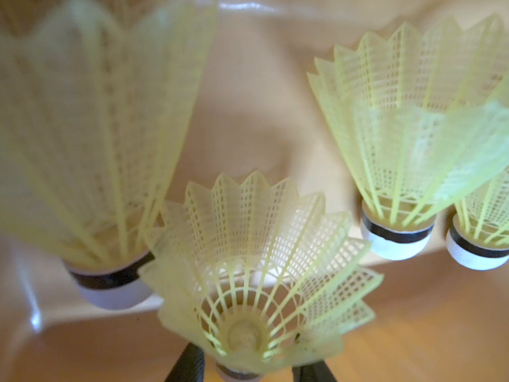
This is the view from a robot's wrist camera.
How far is the shuttlecock at (476, 120) laterally from where the fingertips are?
=> 1.9 inches to the right
Operator here: in the gripper camera, should I jog up or down to aim at the shuttlecock at (476, 120)?
=> up
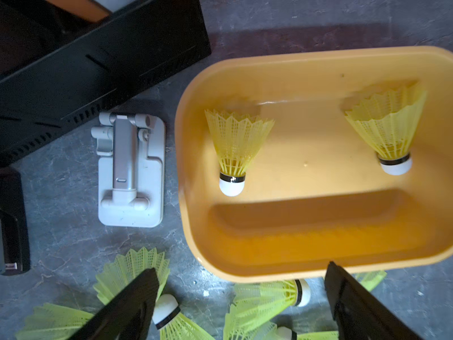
How far is the shallow orange-yellow plastic storage box at (321, 208) laterally from where the fingertips are?
=> 3.5 inches to the right
Operator here: in the gripper camera, should I jog up or down to aim at the shuttlecock at (239, 132)?
=> up
